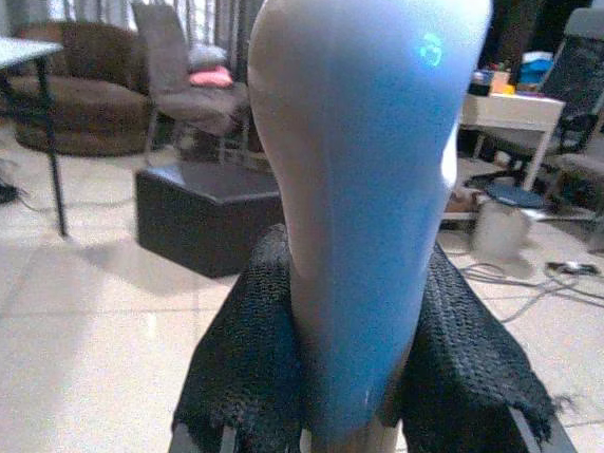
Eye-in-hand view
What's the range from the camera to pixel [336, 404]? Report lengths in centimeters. 7 centimeters.
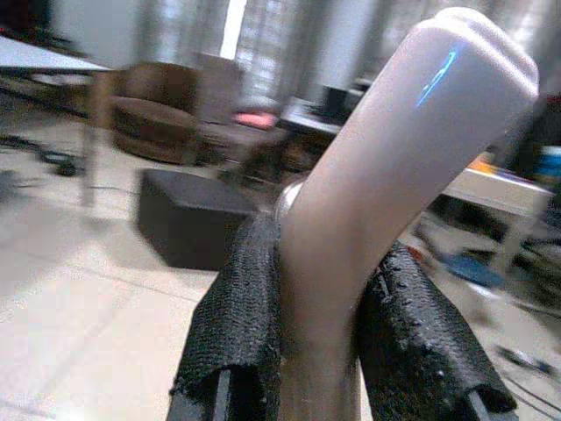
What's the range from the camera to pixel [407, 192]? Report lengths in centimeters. 7 centimeters.
